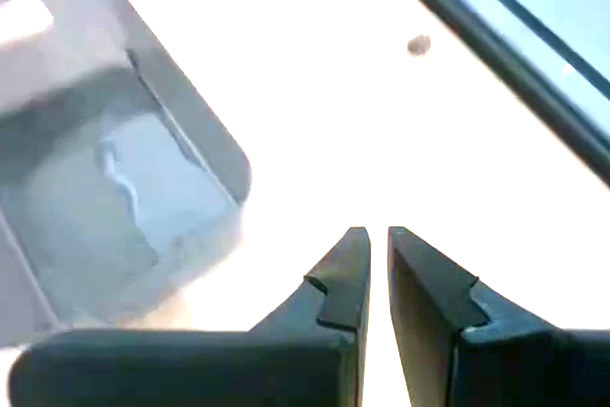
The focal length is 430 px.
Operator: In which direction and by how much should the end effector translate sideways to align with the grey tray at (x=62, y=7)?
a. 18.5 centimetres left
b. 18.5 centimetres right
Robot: a
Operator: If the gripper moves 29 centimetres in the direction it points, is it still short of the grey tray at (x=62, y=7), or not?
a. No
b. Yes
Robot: a
